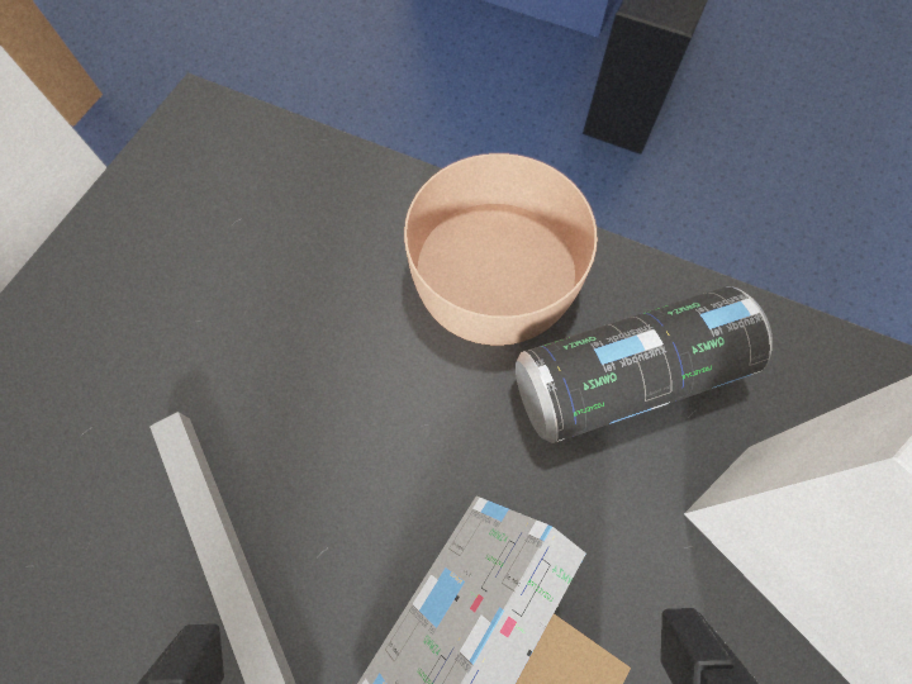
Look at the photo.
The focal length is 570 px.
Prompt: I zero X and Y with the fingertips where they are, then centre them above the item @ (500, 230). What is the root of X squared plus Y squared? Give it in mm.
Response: 202 mm.

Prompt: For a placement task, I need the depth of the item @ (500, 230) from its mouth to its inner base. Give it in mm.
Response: 46 mm.

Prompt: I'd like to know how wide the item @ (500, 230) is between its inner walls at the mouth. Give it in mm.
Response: 109 mm.

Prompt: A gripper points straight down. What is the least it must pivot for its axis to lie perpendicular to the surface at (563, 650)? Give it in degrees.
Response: 0°.

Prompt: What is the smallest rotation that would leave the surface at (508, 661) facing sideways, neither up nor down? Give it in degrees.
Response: 59°.

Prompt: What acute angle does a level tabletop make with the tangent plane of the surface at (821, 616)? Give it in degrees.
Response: 90°.

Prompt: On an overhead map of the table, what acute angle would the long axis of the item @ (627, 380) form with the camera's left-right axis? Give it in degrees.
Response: 19°.

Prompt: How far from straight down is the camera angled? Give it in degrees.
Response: 22°.

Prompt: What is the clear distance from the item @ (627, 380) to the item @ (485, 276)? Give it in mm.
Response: 13 mm.

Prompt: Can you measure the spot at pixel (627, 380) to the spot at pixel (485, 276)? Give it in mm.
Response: 121 mm.

